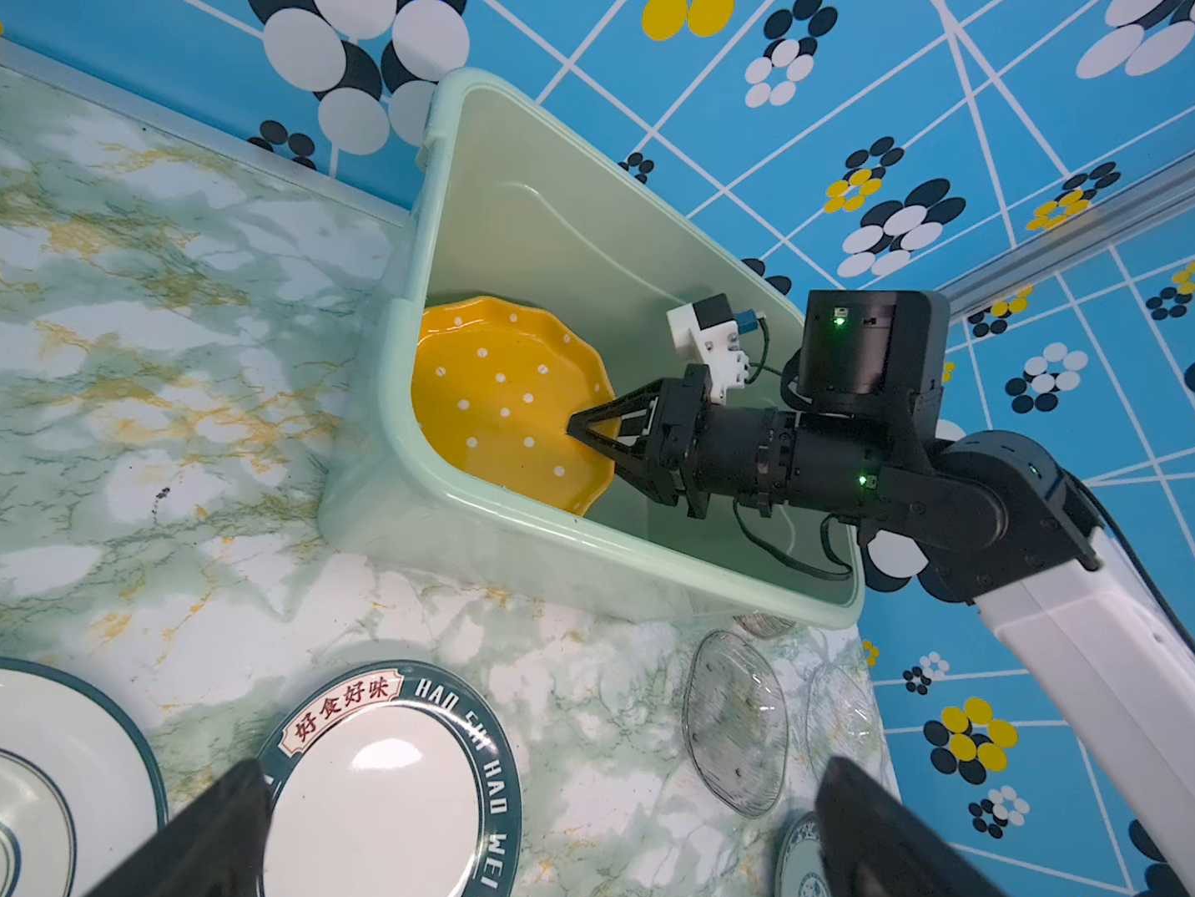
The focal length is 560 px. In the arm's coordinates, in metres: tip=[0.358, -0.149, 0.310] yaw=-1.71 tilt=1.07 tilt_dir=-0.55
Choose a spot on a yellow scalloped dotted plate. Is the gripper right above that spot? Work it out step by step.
Yellow scalloped dotted plate: pixel (498, 399)
Spot straight below the gripper: (216, 775)
Gap right in the image: about 0.127 m
Gap up in the image: about 0.238 m
Image right, in the arm's axes = (cos(yaw), sin(yaw)) = (cos(-1.71), sin(-1.71)) = (-0.139, -0.990)
Image up, in the arm's axes = (-sin(yaw), cos(yaw)) = (0.990, -0.139)
Move = gap right * image right + gap up * image up = 0.127 * (-0.139, -0.990) + 0.238 * (0.990, -0.139) = (0.218, -0.159) m
Target = tip + move = (0.358, -0.149) + (0.218, -0.159) = (0.576, -0.308) m
Distance to move = sqrt(0.218^2 + (-0.159)^2) = 0.270 m
Lined up (within 0.02 m)? 0.270 >= 0.02, so no
